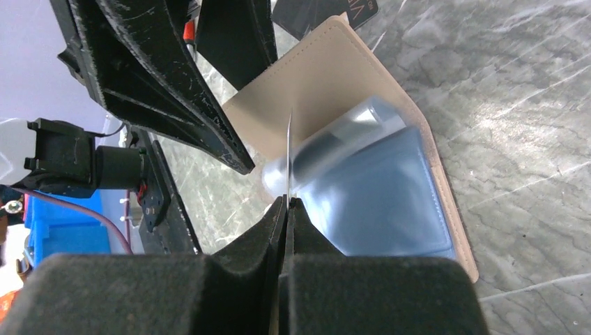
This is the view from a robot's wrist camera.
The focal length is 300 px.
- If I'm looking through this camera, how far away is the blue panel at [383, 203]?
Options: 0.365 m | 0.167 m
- 0.167 m
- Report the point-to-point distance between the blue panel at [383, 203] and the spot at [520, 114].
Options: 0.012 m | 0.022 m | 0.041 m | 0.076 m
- 0.076 m
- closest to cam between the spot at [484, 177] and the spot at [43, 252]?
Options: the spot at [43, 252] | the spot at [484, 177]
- the spot at [484, 177]
